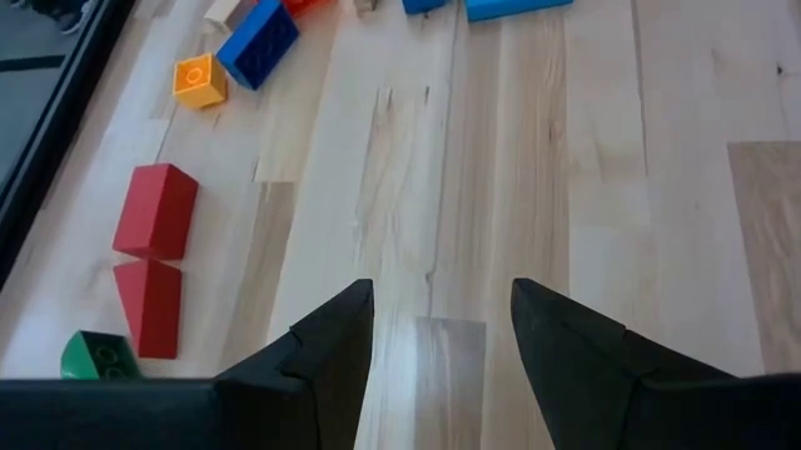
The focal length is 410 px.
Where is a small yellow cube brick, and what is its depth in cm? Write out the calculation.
Position in the image: (200, 79)
Edge pixels: (172, 89), (225, 76)
Apparent size = √((225 - 172)² + (89 - 76)²) = 55 px
True size ≈ 4.1 cm
Depth = focal length × true size / apparent size = 410 × 4.1 / 55 = 30.6 cm
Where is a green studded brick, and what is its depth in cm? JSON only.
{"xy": [100, 356], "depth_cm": 23.7}
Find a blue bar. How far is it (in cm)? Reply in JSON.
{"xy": [259, 41], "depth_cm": 30.8}
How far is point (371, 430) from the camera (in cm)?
21.8
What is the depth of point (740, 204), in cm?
22.0
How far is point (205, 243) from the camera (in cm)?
28.2
